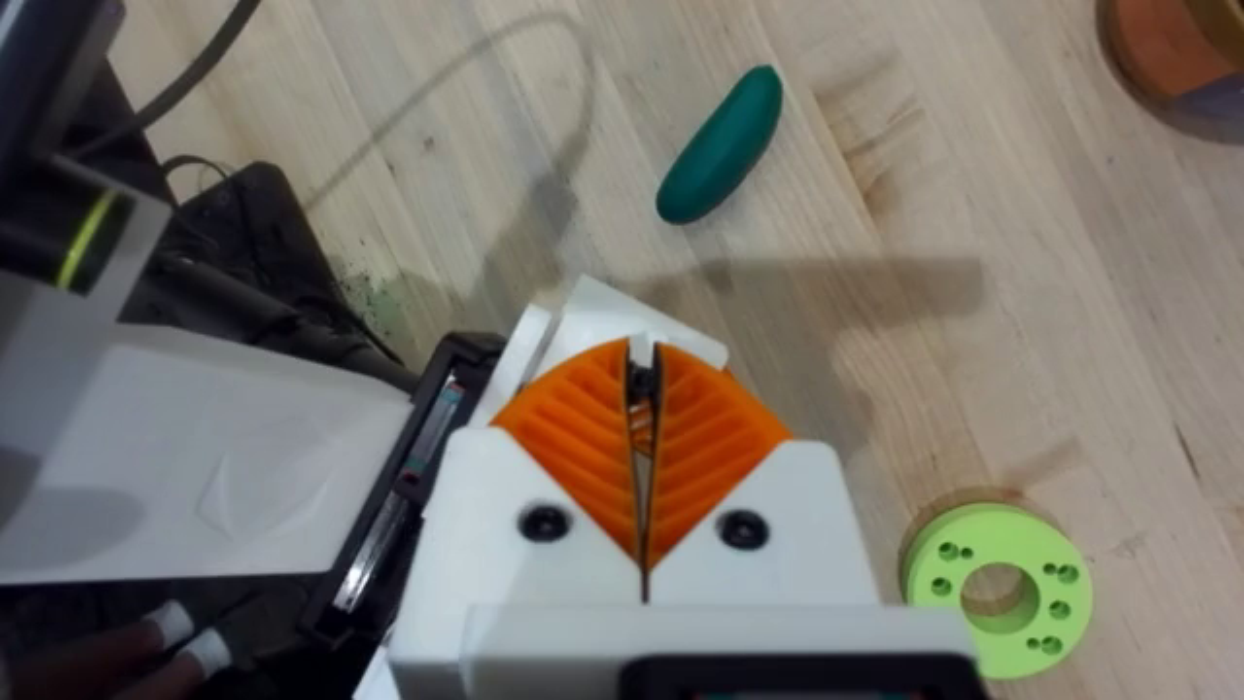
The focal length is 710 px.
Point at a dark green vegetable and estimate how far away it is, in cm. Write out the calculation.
Location: (720, 156)
Edge pixels: (669, 221), (778, 79)
Apparent size = sqrt((778 - 669)^2 + (221 - 79)^2) = 179 px
Physical size: about 8.8 cm
Distance = focal length * physical size / apparent size = 710 * 8.8 / 179 = 34.9 cm
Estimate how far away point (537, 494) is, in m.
0.12
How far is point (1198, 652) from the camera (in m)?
0.37
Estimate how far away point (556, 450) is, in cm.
13.5
